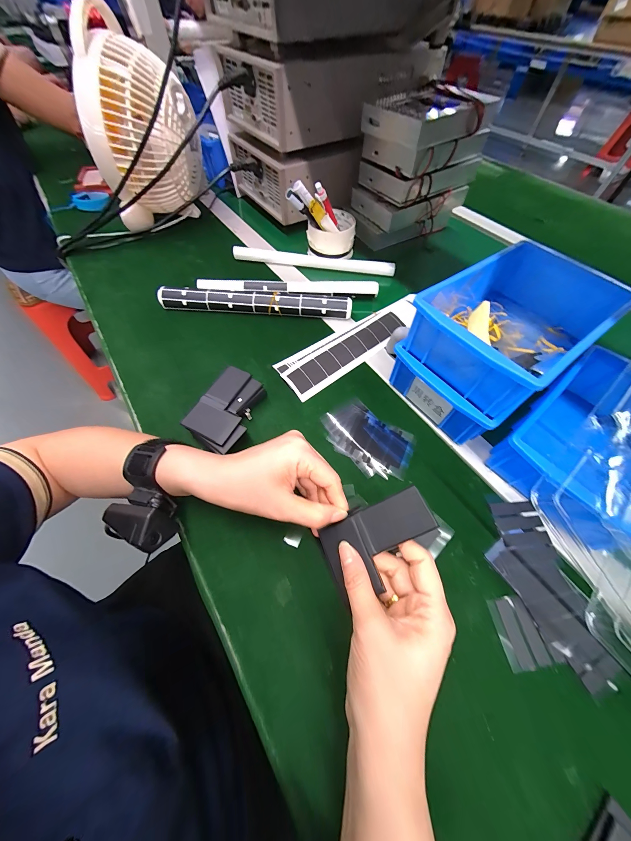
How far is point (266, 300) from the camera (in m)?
0.404
